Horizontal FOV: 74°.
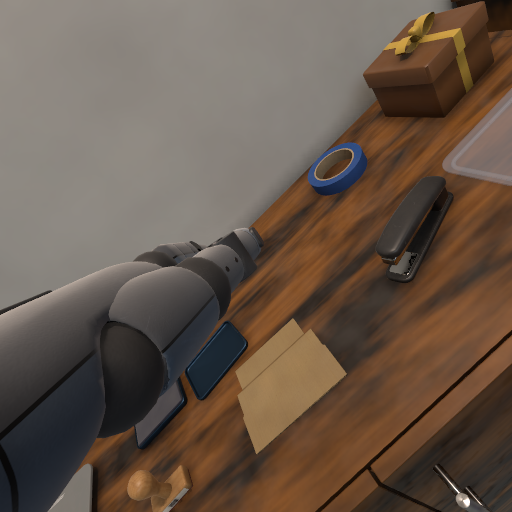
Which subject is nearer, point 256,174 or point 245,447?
point 245,447

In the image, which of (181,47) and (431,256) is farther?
(181,47)

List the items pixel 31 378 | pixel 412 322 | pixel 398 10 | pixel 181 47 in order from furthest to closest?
pixel 398 10, pixel 181 47, pixel 412 322, pixel 31 378

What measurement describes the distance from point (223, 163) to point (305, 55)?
252 mm

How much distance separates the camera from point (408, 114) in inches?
24.24

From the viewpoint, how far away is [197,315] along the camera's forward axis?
87 mm

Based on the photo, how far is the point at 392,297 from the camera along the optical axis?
0.427 metres

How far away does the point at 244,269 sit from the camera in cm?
12.8

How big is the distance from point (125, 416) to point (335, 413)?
0.373m

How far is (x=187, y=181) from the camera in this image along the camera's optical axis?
65.3 cm

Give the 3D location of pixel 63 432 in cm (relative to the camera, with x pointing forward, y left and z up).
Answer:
(5.0, 2.9, -2.6)

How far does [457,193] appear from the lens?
458 mm

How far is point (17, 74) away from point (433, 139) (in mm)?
645

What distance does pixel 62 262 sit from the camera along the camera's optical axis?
0.632m

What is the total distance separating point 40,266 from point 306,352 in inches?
19.94

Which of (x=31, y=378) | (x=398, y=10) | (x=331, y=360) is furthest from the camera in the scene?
(x=398, y=10)

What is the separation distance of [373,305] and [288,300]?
14.3 cm

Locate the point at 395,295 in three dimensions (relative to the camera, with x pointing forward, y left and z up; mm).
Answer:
(426, -177, -50)

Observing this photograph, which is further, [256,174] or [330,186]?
[256,174]

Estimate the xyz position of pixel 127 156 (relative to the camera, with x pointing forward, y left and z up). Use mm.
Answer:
(595, 227, 176)

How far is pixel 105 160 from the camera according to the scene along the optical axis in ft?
1.919

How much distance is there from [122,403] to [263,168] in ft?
2.201

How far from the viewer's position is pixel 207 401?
51.9 centimetres
